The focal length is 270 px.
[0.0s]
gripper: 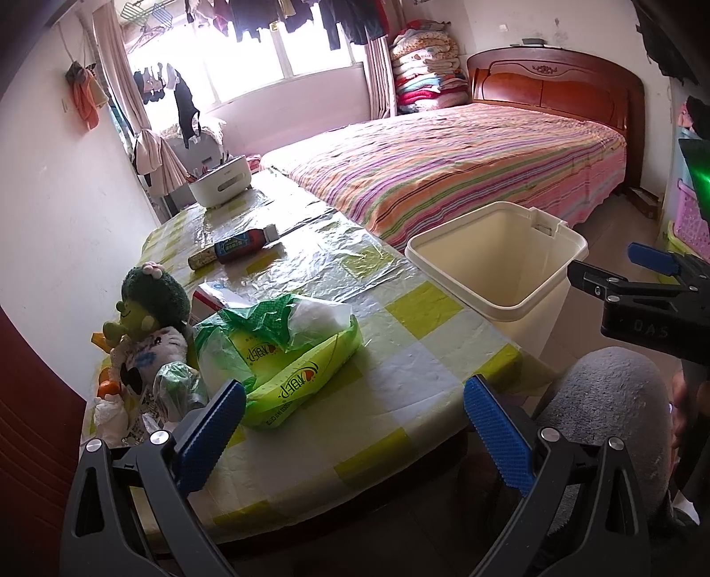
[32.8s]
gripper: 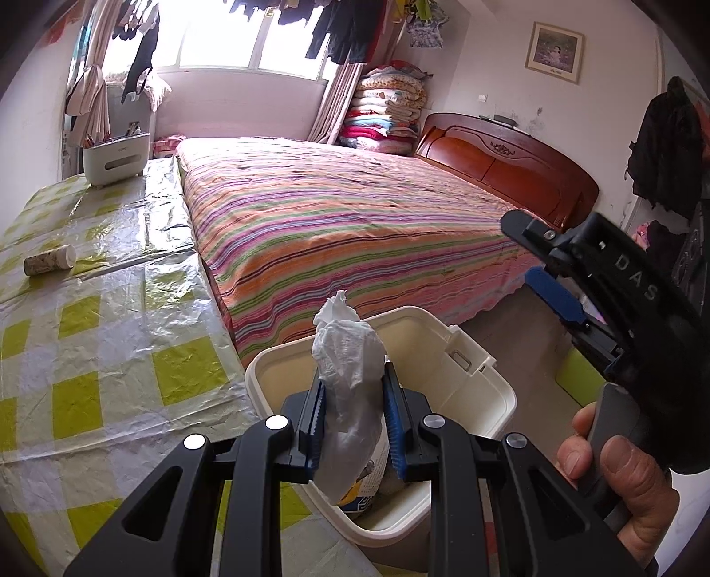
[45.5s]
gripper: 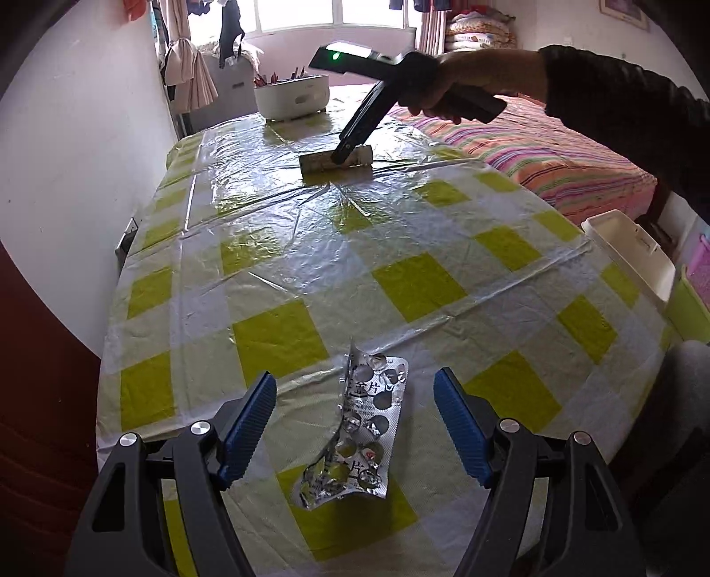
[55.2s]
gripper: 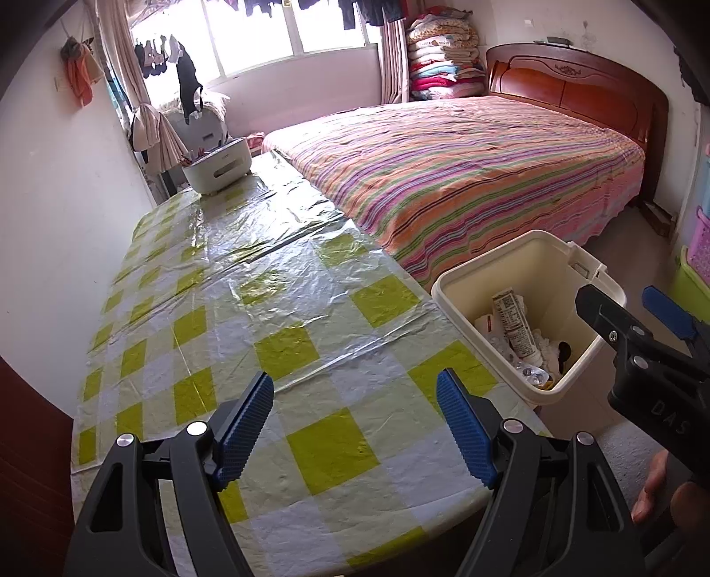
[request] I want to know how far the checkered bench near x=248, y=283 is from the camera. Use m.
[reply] Roughly 0.339 metres from the viewpoint.
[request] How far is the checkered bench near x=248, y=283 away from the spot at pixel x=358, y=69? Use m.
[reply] Around 2.932 metres.
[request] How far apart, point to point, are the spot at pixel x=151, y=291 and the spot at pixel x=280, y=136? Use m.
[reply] The distance is about 1.089 metres.
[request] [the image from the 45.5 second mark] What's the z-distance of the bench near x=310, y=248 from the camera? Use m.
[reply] 0.232 metres, roughly.
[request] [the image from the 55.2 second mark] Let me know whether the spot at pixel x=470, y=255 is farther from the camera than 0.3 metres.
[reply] yes
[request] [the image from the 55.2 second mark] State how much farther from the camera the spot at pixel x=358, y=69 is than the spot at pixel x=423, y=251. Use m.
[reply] 1.660 metres.
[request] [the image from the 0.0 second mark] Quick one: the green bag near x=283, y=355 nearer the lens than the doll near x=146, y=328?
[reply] yes
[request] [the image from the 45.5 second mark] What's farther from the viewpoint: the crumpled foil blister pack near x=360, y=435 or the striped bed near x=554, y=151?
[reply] I'd go with the striped bed.
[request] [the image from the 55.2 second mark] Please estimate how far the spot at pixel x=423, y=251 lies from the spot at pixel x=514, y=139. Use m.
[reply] I'd say 0.622 metres.
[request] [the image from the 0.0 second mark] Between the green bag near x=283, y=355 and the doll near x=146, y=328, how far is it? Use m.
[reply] Estimated: 0.196 metres.
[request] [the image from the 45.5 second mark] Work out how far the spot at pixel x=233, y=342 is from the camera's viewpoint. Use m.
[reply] Estimated at 0.173 metres.
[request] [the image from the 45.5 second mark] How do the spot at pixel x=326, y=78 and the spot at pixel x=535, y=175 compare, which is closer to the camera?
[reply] Pretty sure it's the spot at pixel x=535, y=175.
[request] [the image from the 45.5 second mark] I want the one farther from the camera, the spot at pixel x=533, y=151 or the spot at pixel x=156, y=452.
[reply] The farther one is the spot at pixel x=533, y=151.
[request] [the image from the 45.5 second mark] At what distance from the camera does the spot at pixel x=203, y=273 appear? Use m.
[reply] Maybe 0.220 metres.
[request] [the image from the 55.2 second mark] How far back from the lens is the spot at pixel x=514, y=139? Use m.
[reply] The camera is 0.626 metres from the spot at pixel x=514, y=139.
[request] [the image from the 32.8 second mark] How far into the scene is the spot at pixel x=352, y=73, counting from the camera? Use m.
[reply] I'd say 2.041 metres.
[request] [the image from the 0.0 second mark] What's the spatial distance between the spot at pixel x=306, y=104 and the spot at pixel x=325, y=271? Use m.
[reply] approx 2.800 metres
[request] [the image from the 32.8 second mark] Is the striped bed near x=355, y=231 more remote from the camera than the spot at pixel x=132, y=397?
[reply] yes
